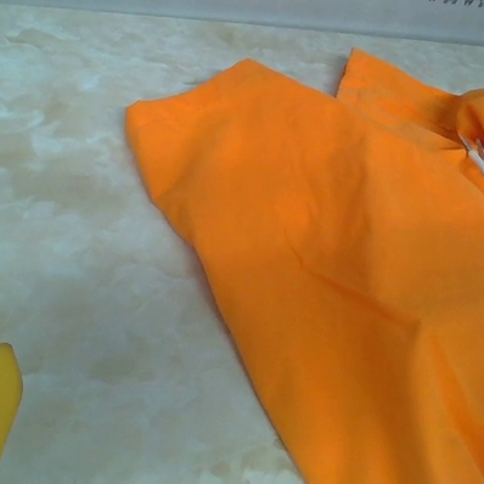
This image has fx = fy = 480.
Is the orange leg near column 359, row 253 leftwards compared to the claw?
no
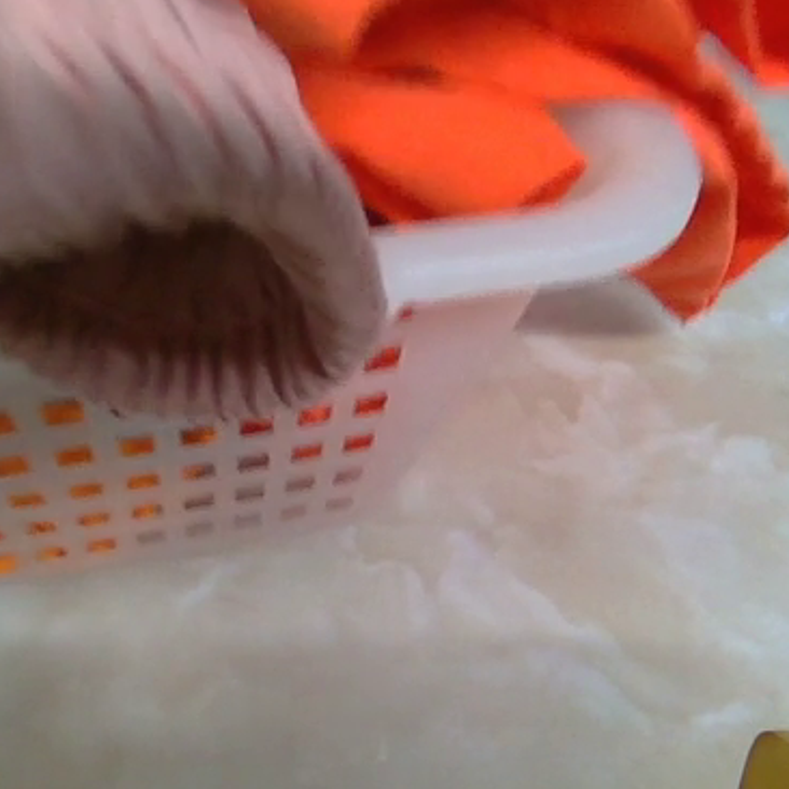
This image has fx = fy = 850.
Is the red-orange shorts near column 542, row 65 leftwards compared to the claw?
no
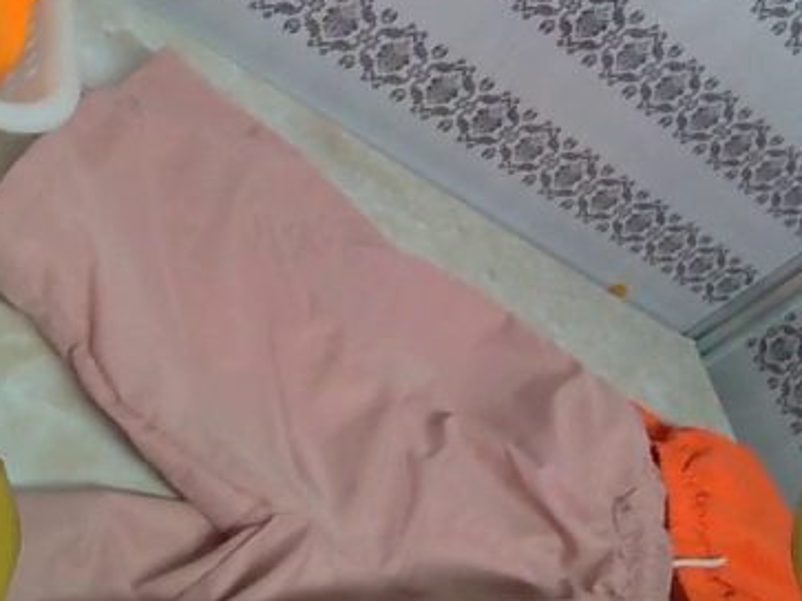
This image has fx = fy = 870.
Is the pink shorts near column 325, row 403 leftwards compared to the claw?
yes
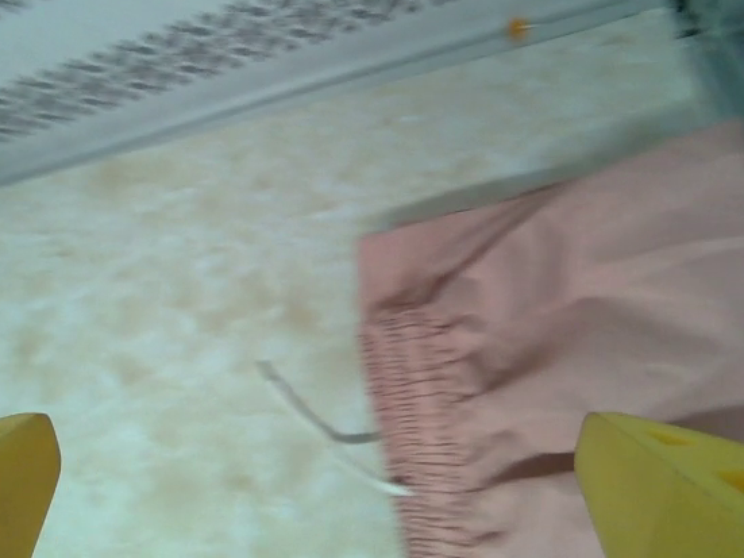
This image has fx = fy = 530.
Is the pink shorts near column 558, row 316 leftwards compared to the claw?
no
